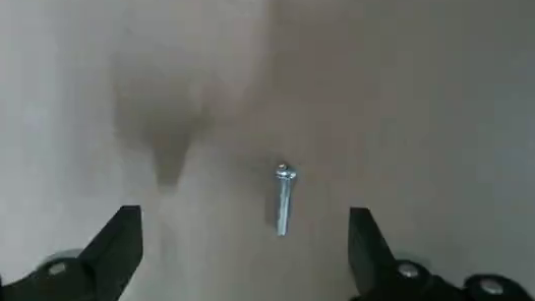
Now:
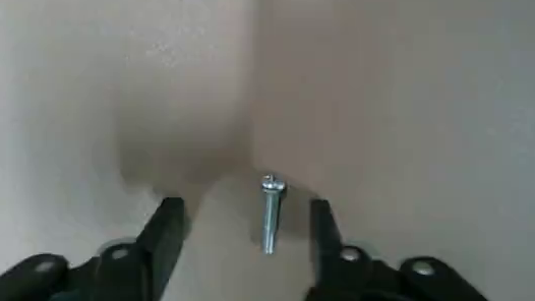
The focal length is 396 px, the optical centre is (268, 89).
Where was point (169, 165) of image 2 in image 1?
[187, 150]
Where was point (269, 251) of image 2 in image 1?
[281, 233]
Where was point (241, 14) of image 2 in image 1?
[257, 7]
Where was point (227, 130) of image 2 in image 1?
[243, 117]
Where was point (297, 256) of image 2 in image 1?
[308, 238]
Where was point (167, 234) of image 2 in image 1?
on the gripper
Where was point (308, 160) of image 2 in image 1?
[319, 146]
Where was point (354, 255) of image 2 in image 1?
on the gripper
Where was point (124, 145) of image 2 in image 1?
[145, 131]
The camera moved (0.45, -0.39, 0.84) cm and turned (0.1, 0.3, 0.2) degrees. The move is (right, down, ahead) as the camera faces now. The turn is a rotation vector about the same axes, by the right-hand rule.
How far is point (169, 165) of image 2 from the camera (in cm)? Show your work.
Match in image 1: (187, 150)
Lens distortion: small
Corrected for the turn = (187, 150) rotated by (-0.1, -0.3, -0.2) degrees = (185, 151)
Parallax in x = 185 - 169 = 16 px
Pixels from centre = 185 - 268 = -83 px
Depth = (focal length * move right - pixels from centre * move ahead) / parallax = (396 * 0.45 - (-83) * 0.84) / 16 = (178.2 - (-69.72)) / 16 = 247.92 / 16 = 15.5 cm
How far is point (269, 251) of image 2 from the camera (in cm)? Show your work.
Match in image 1: (281, 233)
Lens distortion: small
Corrected for the turn = (281, 233) rotated by (-0.1, -0.3, -0.2) degrees = (279, 234)
Parallax in y = 234 - 251 = -17 px
Pixels from centre = 234 - 89 = 145 px
Depth = (focal length * move down - pixels from centre * move ahead) / parallax = (396 * (-0.39) - 145 * 0.84) / (-17) = (-154.44 - 121.8) / (-17) = -276.24 / (-17) = 16.2 cm
